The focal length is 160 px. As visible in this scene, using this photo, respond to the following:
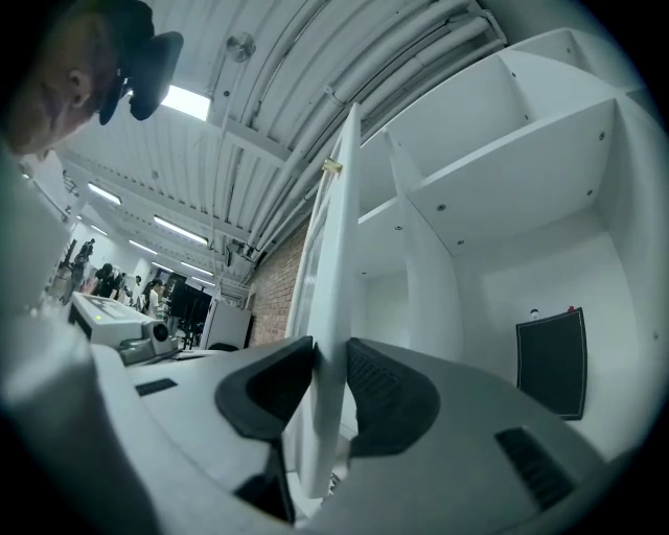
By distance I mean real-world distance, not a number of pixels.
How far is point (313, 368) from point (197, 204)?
328.2cm

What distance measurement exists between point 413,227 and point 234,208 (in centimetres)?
276.2

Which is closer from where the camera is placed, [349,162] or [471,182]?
[349,162]

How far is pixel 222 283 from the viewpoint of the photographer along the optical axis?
8.581 feet

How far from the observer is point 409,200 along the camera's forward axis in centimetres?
21.8

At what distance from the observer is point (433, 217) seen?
23.9 centimetres

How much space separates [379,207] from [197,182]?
2724mm

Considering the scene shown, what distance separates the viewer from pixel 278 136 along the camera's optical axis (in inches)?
47.50

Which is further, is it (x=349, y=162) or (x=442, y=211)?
(x=442, y=211)

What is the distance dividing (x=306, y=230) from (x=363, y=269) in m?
1.156

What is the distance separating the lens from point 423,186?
0.193 m

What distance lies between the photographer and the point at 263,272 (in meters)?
2.578

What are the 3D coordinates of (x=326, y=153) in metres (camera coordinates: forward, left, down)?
(0.989, 0.053, -0.789)

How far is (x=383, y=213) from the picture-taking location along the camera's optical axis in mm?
254

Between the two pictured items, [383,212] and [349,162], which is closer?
[349,162]

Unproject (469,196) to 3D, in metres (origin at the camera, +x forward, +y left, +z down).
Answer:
(0.185, -0.206, -0.102)

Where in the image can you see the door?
(336, 241)

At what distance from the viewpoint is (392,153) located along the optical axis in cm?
25.8
